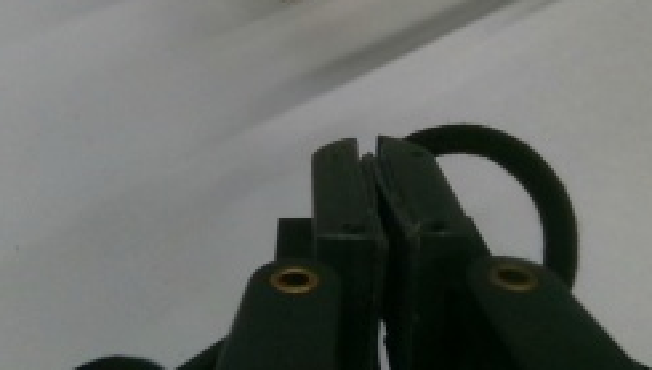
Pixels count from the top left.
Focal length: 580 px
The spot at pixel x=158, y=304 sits 5.8 inches from the camera.
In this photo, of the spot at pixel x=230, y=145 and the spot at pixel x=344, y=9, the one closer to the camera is the spot at pixel x=230, y=145.
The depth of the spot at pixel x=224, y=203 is 6.3 inches.
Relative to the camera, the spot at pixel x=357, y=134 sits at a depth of 6.9 inches.
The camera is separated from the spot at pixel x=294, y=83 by 7.1 inches.
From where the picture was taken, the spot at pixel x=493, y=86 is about 7.4 inches away.
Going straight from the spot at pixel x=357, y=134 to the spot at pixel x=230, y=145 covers 1.5 inches.
